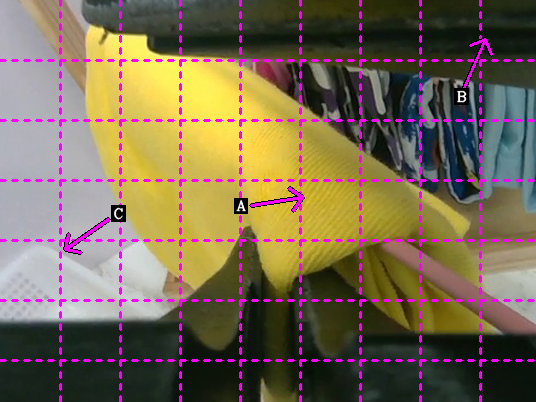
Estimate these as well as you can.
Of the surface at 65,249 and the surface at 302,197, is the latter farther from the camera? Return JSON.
{"estimate": false}

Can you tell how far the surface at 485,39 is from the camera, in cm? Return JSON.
{"estimate_cm": 4.8}

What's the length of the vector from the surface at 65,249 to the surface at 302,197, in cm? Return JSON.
{"estimate_cm": 76.7}

